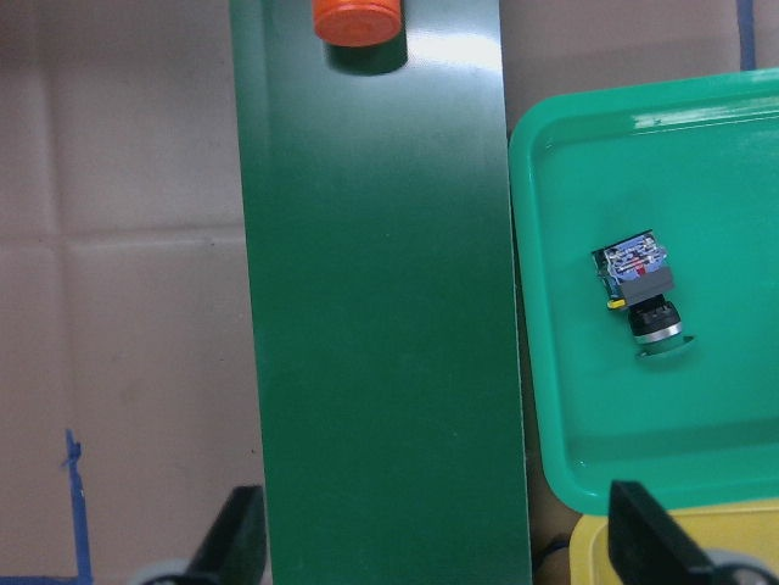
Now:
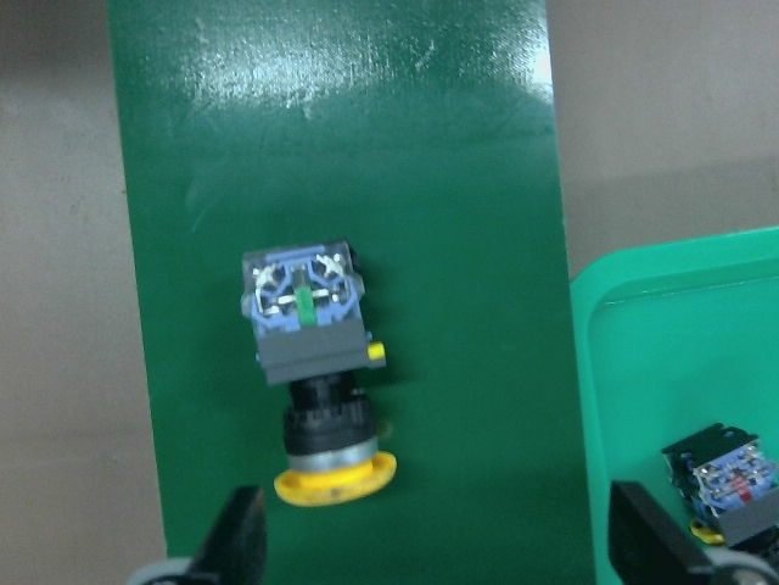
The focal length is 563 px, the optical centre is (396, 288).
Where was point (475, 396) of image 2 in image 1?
[439, 169]
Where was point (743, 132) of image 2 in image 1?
[661, 21]
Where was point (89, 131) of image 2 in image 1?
[198, 25]
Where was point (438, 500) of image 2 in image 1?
[414, 235]
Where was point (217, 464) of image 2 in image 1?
[279, 207]
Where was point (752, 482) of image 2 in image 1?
[646, 261]
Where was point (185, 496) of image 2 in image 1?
[260, 226]
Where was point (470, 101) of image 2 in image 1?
out of view
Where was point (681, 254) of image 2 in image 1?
[597, 99]
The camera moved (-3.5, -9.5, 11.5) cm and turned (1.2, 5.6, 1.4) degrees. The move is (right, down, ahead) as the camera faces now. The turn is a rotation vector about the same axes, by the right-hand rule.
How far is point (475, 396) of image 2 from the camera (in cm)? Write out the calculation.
Match in image 1: (439, 169)
Lens distortion: small
With the camera's turn undone = (439, 169) rotated by (-1.2, -5.6, -1.4) degrees = (381, 181)
Shift in y = 181 - 396 = -215 px
Pixels from centre = 181 - 288 = -107 px
Depth = (focal length * move down - pixels from centre * move ahead) / shift = (563 * (-9.5) - (-107) * 11.5) / (-215) = (-5348.5 - (-1230.5)) / (-215) = -4118 / (-215) = 19.2 cm
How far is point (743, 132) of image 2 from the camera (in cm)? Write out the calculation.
Match in image 1: (661, 21)
Lens distortion: small
With the camera's turn undone = (661, 21) rotated by (-1.2, -5.6, -1.4) degrees = (588, 40)
Shift in x = 588 - 743 = -155 px
Pixels from centre = 588 - 396 = 192 px
Depth = (focal length * move right - pixels from centre * move ahead) / shift = (563 * (-3.5) - 192 * 11.5) / (-155) = (-1970.5 - 2208) / (-155) = -4178.5 / (-155) = 27.0 cm
